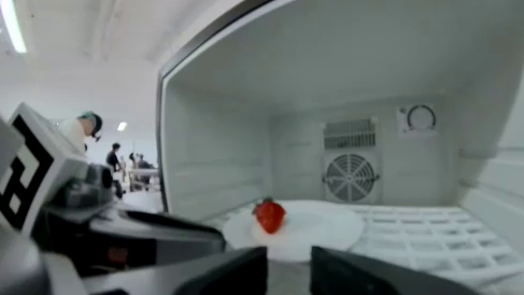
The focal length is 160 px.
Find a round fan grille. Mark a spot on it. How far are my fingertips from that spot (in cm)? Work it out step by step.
Where the fingertips would meet: at (277, 246), depth ≈ 10.7 cm
Round fan grille: at (348, 178), depth ≈ 25.9 cm
Ahead = object depth − fingertip depth = 25.9 − 10.7 = 15.2 cm
Right of the fingertips ≈ 10.8 cm
Down from the fingertips ≈ -4.0 cm
Straight-line distance = √(ahead² + right² + down²) = √(15.2² + 10.8² + (-4.0)²) = 19.1 cm
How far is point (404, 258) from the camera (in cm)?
10.3
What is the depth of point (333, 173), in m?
0.272
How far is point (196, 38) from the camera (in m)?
0.119
